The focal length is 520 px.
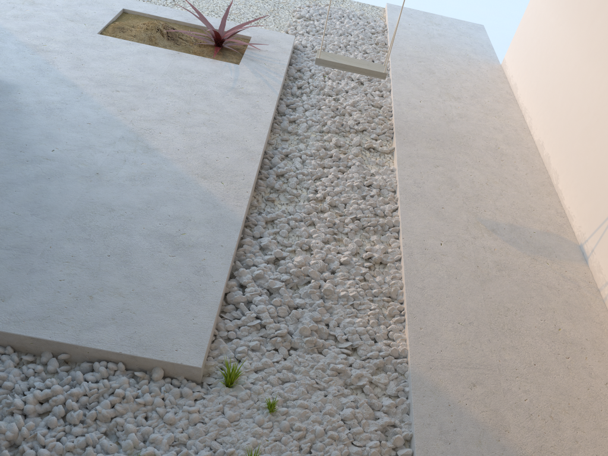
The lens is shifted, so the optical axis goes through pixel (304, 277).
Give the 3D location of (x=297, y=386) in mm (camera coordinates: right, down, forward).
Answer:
(-27, 429, 2060)

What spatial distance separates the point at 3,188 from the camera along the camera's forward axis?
242cm

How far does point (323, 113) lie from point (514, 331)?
6.62 ft

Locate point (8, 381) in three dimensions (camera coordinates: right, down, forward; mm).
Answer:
(-1048, 368, 1857)

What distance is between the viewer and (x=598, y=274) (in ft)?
9.24

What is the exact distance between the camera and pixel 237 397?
1.97 m

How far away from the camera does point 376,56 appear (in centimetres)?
456

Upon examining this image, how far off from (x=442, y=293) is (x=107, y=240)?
1574 millimetres

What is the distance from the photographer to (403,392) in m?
2.14

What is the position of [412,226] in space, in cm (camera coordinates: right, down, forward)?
(60, -28, 289)

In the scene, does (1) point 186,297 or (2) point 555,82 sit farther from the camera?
(2) point 555,82

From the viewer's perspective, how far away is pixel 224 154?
2940 mm

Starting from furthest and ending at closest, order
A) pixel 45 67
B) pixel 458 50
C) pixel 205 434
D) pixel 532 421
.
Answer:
pixel 458 50, pixel 45 67, pixel 532 421, pixel 205 434

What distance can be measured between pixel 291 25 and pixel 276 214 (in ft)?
9.02

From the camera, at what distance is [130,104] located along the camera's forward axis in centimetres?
314

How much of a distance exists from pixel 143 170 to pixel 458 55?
11.4 ft

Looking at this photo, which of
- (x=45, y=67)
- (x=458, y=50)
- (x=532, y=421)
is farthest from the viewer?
(x=458, y=50)

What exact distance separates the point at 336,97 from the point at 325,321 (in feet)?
7.15

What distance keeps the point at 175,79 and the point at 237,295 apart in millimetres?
1871

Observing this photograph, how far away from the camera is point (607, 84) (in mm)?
3084

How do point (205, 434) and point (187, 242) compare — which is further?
point (187, 242)

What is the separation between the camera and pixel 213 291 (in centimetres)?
221

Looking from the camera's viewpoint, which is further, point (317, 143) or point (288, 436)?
point (317, 143)
